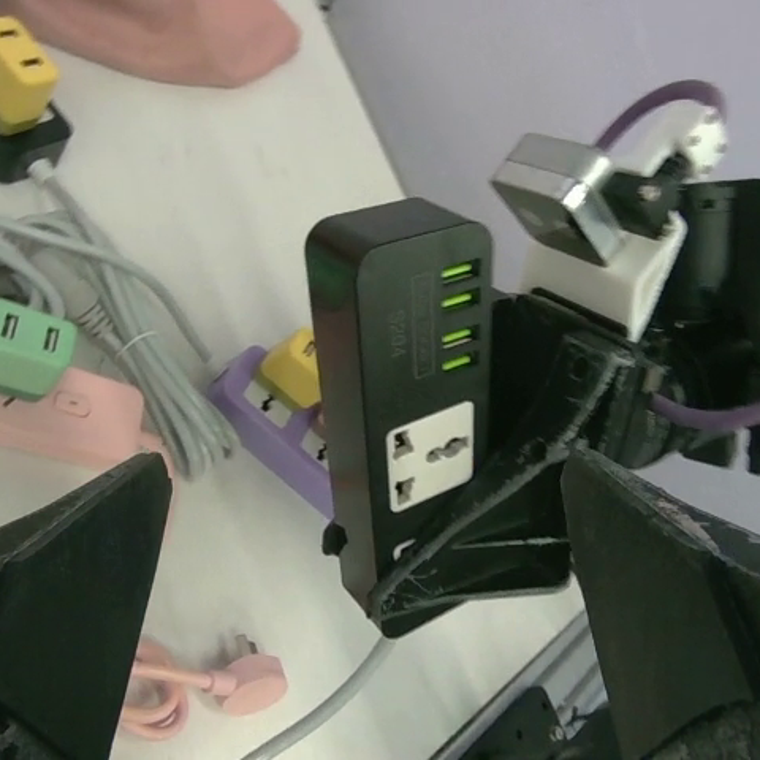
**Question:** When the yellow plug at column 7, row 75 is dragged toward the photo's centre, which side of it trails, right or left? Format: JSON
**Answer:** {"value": "left"}

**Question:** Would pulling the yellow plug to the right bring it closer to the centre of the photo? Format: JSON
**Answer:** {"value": "yes"}

